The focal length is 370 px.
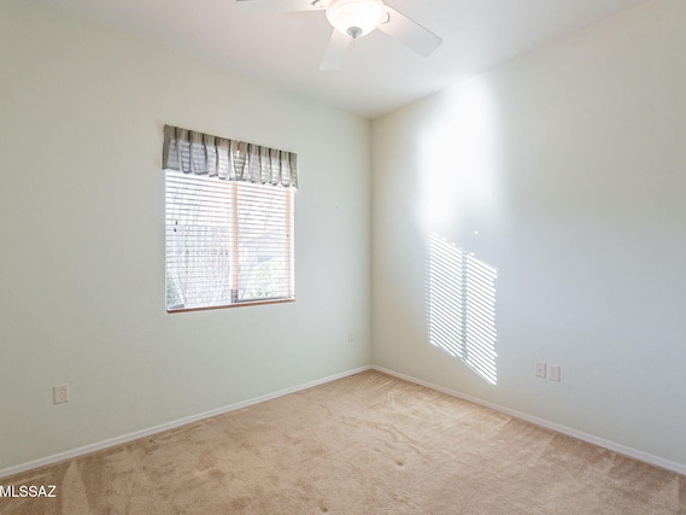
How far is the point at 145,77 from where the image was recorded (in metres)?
2.56

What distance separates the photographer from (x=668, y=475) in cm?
213

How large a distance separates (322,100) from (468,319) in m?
2.46

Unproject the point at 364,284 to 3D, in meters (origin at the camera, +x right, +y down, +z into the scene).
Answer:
(0.24, 0.29, 4.04)

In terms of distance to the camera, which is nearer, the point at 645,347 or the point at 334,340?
the point at 645,347

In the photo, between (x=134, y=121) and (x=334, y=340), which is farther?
(x=334, y=340)

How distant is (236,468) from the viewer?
2.15 m

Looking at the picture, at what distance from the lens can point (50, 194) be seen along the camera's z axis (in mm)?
2194

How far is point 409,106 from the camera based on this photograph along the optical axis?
146 inches

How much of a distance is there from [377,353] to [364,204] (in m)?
1.65

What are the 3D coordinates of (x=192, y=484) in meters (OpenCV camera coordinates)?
(-0.83, 1.24, 2.00)

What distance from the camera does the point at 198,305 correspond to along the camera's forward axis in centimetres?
285

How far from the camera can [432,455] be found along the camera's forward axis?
2318 mm

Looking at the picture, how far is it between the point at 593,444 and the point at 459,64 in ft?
9.49

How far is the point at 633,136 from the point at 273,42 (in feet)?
8.04

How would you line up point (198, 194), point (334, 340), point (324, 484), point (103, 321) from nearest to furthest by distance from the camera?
1. point (324, 484)
2. point (103, 321)
3. point (198, 194)
4. point (334, 340)

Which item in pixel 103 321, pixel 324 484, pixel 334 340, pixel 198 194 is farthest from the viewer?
pixel 334 340

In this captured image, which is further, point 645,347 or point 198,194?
point 198,194

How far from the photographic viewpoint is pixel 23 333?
2.11 metres

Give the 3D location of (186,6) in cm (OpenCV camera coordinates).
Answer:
(-96, -154, 223)

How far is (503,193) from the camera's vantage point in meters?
2.96

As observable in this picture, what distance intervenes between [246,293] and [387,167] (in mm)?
1991

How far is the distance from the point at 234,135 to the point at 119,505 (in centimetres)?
255
